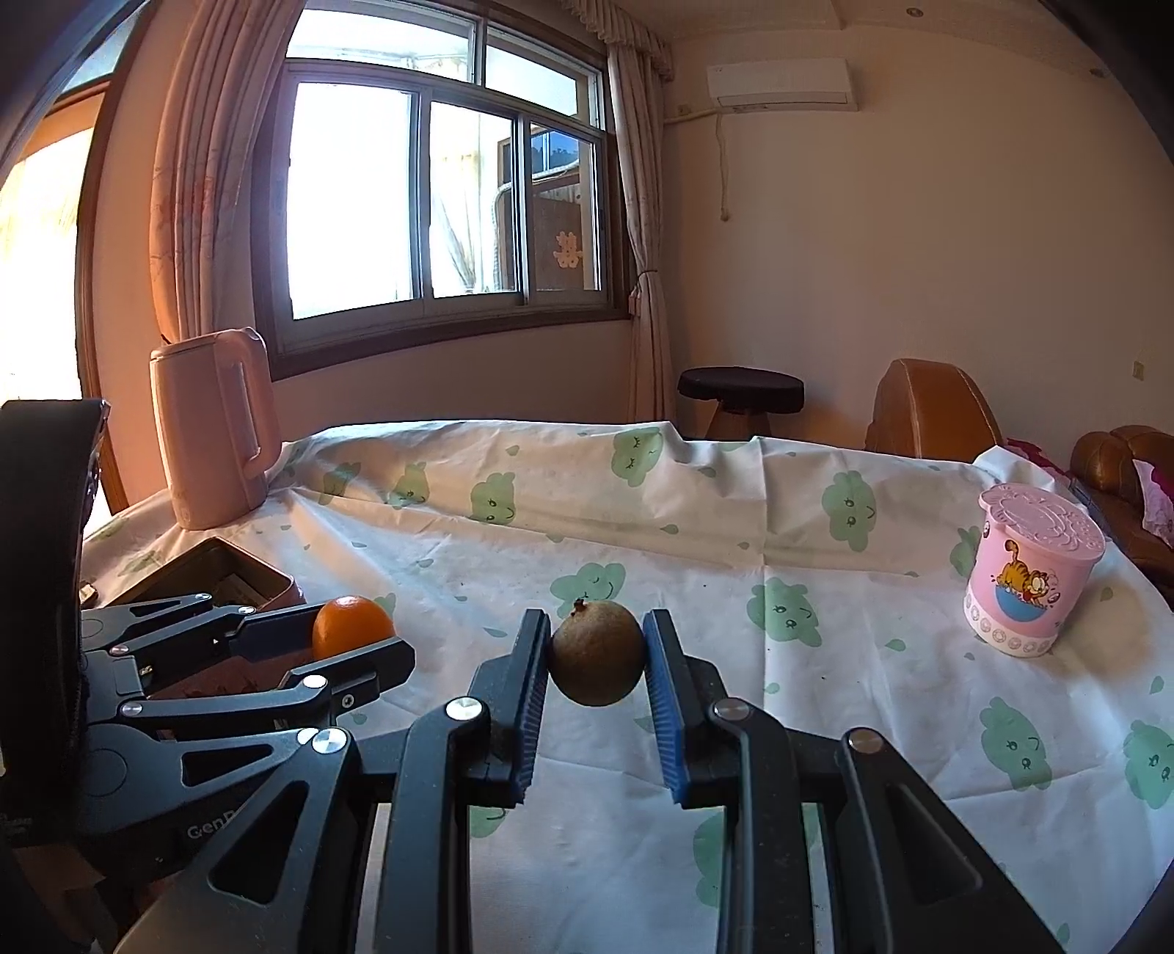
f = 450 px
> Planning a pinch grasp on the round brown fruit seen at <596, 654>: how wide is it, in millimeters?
It measures about 24 millimeters.
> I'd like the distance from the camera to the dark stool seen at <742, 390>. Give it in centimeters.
Looks like 180.4 centimeters.
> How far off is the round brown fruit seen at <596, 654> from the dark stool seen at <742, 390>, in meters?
Looks like 1.892 meters.
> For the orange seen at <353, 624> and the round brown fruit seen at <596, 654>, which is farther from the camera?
The orange sits farther back.
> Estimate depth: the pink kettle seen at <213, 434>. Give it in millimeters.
The camera is 357 millimeters from the pink kettle seen at <213, 434>.
